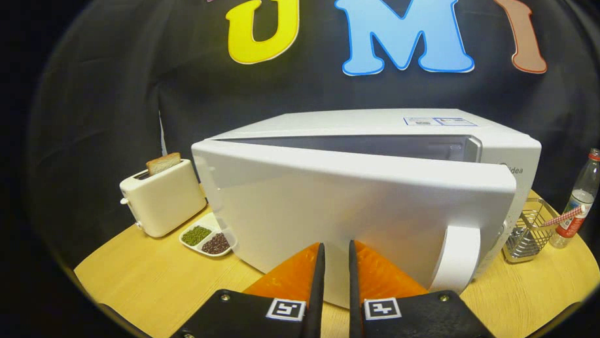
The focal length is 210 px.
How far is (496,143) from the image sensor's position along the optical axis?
11.5cm

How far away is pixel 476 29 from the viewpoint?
277 millimetres

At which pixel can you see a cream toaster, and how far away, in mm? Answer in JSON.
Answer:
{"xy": [164, 197], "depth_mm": 462}

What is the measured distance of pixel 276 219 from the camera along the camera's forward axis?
186 millimetres

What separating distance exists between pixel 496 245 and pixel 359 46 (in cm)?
56.3

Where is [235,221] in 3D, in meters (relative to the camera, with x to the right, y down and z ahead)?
(-0.081, 0.074, 0.251)

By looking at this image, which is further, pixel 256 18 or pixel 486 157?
pixel 256 18

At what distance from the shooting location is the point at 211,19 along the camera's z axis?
1.894 feet

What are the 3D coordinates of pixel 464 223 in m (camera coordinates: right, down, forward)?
(0.087, 0.037, 0.088)

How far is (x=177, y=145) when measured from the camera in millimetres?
834

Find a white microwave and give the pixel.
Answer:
(387, 124)

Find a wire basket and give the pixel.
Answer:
(527, 236)

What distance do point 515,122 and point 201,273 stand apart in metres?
0.822

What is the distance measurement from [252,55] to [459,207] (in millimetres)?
697

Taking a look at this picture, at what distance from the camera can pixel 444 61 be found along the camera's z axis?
36.8cm

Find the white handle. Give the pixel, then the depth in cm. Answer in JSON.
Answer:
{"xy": [459, 256], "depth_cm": 8.0}

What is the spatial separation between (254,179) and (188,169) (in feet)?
1.491

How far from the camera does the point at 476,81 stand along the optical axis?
346 mm

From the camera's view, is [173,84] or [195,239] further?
[173,84]

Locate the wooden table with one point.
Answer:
(144,282)

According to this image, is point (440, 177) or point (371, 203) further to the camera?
point (371, 203)

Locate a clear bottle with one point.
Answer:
(580, 200)

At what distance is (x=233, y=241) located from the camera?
0.301 metres
